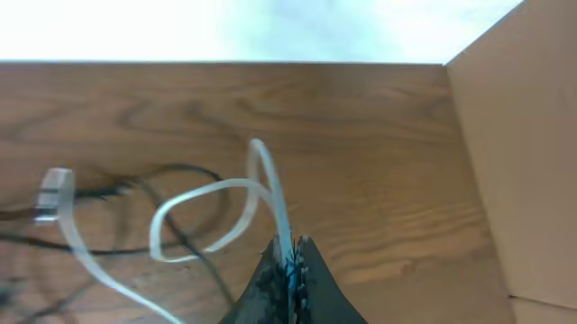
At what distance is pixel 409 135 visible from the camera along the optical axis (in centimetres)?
49.4

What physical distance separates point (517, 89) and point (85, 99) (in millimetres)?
614

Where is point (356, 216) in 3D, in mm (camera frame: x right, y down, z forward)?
(106, 84, 437)

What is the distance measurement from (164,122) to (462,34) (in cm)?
48.6

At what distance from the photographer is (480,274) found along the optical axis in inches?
17.82

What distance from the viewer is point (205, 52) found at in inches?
17.08

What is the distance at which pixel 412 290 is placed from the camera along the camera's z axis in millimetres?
425

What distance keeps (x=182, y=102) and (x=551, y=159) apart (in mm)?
511

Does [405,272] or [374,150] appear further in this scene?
[374,150]

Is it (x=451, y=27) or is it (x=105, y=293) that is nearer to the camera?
(x=105, y=293)

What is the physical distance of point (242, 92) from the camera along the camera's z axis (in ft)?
1.487

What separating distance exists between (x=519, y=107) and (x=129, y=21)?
541 mm

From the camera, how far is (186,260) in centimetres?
37.6

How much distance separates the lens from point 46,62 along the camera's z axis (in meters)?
0.405

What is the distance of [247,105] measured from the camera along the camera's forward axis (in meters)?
0.449

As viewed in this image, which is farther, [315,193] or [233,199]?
[315,193]

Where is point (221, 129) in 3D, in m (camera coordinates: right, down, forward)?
(-0.094, -0.046, 0.431)
